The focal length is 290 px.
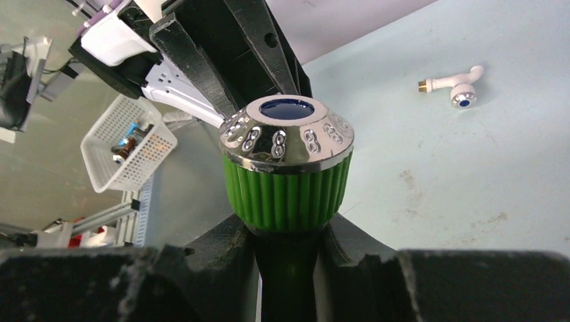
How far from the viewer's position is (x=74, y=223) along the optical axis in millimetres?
897

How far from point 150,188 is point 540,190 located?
2.822 feet

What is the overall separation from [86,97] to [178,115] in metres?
0.954

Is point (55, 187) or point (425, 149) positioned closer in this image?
point (425, 149)

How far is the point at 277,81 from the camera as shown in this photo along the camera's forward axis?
0.618 feet

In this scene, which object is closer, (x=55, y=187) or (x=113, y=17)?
(x=113, y=17)

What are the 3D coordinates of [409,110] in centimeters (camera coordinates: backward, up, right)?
(-56.4, 10.0, 23.9)

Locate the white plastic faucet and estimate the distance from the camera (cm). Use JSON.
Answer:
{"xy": [454, 90], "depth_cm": 50.7}

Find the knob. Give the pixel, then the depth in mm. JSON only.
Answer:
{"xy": [286, 191], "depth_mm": 76}

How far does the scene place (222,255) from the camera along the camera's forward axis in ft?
0.234

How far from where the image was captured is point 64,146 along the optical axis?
1597 millimetres

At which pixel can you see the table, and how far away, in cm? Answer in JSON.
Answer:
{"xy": [437, 174], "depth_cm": 48.7}

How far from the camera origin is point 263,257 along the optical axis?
0.320 feet

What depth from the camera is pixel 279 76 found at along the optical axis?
188 millimetres

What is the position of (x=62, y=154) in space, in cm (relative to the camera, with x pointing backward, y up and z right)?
(-161.1, 3.8, -126.9)

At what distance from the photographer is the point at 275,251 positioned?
9.3 cm

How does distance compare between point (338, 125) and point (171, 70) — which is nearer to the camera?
point (338, 125)

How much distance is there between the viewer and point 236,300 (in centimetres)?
7.5

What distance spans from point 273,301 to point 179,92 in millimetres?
474

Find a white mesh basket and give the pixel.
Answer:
(128, 143)

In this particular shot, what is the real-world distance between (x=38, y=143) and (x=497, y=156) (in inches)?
77.81
